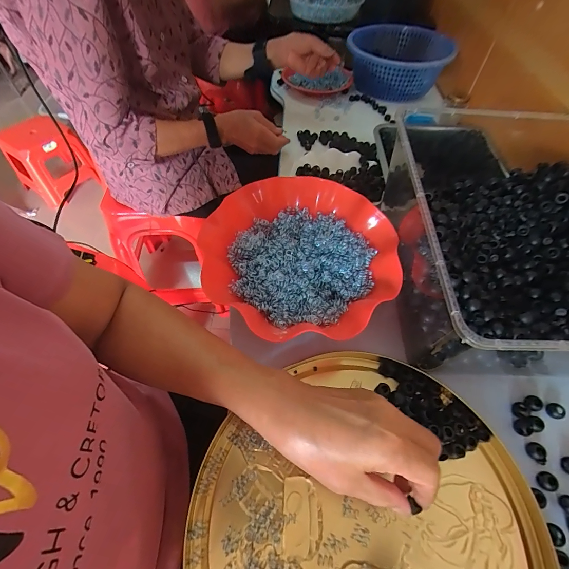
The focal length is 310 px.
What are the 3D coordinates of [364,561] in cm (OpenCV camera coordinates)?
(6.6, 22.8, 25.3)

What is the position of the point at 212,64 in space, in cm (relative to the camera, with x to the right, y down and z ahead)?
(-18.3, -55.7, 77.7)

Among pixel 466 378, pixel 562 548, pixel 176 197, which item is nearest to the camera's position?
pixel 562 548

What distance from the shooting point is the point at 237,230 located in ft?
1.268

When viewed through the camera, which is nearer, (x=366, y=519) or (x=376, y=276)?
(x=366, y=519)

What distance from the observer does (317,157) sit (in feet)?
2.116

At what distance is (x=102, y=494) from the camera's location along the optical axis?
207mm

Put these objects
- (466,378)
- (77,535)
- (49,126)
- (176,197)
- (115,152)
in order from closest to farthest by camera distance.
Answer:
(77,535)
(466,378)
(115,152)
(176,197)
(49,126)

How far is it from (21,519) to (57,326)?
0.101 m

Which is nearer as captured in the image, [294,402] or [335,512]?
[294,402]

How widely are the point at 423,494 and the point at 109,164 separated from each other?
2.587 ft

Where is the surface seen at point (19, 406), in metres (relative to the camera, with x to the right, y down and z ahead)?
(-0.141, 0.065, 0.163)

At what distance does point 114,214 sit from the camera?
0.828m

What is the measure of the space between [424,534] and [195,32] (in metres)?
0.990

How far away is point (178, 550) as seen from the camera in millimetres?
332

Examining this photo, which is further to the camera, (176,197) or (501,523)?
(176,197)

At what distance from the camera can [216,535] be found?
259 mm

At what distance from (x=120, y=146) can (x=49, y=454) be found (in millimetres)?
559

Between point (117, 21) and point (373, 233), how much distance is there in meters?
0.517

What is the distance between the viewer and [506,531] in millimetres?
268

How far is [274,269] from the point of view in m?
0.361

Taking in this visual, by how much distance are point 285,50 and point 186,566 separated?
0.931 m

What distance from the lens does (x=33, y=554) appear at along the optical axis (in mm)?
158
